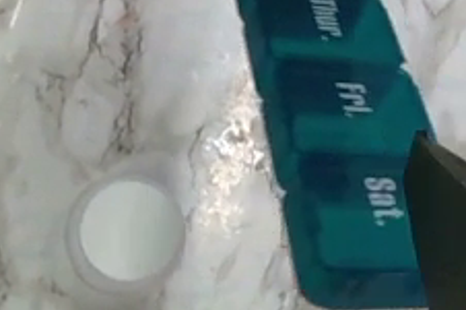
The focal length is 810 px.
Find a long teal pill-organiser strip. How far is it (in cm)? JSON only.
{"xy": [341, 104], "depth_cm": 20.1}
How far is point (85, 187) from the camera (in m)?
0.402
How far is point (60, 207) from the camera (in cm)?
39.7
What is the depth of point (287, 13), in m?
0.219
